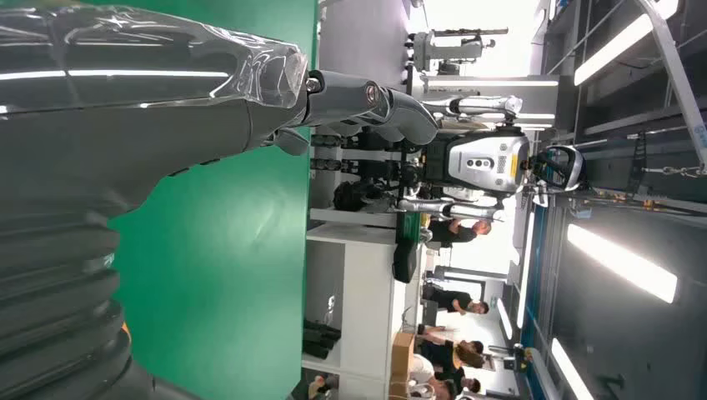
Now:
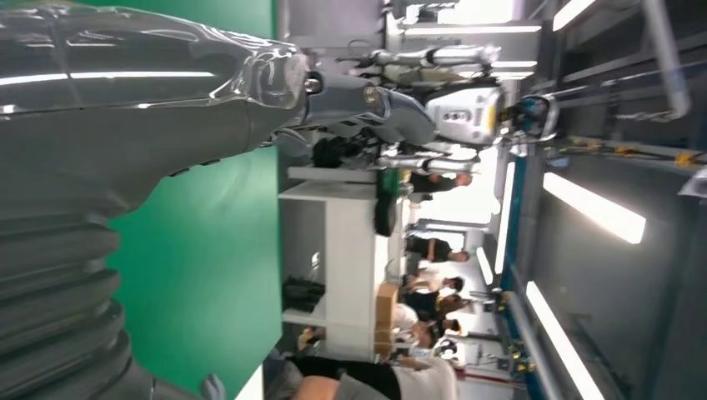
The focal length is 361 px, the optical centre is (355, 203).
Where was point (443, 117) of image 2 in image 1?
[466, 163]
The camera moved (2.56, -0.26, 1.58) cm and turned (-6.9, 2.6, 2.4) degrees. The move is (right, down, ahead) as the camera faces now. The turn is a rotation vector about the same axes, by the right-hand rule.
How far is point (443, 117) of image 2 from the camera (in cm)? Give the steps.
In image 1: (466, 163)
Lens distortion: small
Without the rotation = (466, 163) rotated by (6.9, -2.6, -2.4) degrees = (448, 115)
Disparity in x = 448 - 443 = 5 px, too small to triangulate
Depth ≈ 156.8 cm
